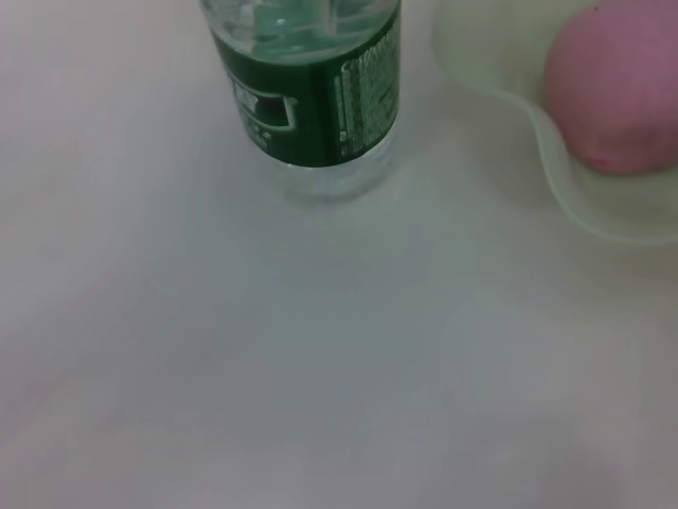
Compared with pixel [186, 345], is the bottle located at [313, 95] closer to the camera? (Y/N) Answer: Y
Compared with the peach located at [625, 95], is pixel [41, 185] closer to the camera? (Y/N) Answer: N
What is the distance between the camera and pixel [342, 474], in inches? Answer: 8.5 in
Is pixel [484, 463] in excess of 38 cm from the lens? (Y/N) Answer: N
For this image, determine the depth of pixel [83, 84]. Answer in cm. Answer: 29.0 cm
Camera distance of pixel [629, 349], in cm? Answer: 22.6 cm
